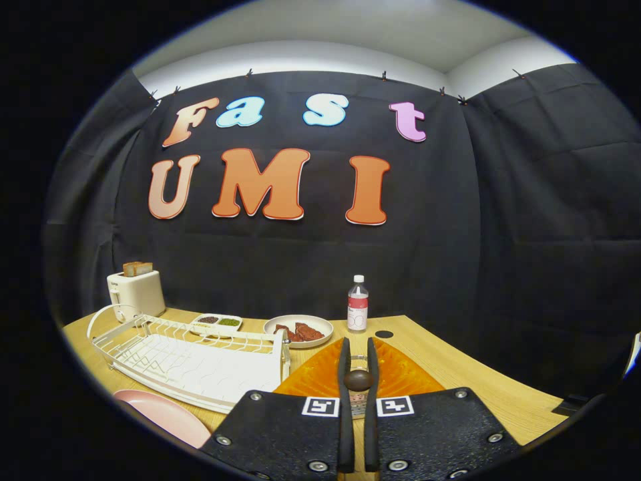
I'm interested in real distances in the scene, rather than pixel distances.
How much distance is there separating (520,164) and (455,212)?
39.2 centimetres

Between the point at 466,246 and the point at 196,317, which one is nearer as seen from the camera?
the point at 196,317

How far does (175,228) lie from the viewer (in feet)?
2.51

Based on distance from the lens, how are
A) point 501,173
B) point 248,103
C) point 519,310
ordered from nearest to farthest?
point 519,310
point 501,173
point 248,103

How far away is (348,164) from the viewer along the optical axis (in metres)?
0.80

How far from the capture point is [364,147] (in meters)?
0.80

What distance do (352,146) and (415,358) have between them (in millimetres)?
852

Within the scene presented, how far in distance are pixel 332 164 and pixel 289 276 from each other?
1.672ft

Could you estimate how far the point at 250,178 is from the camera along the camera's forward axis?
77.8cm

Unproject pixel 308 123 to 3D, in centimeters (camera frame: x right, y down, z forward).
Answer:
(-7.1, -56.3, 79.7)

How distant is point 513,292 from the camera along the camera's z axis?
0.57 meters

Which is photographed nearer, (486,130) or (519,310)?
(519,310)

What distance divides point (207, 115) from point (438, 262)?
4.316 ft

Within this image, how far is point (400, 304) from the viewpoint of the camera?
785 mm

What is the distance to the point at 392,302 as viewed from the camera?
2.573ft

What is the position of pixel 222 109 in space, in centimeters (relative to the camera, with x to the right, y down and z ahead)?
(-50.6, -71.7, 78.6)

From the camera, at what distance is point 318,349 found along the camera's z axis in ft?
1.57
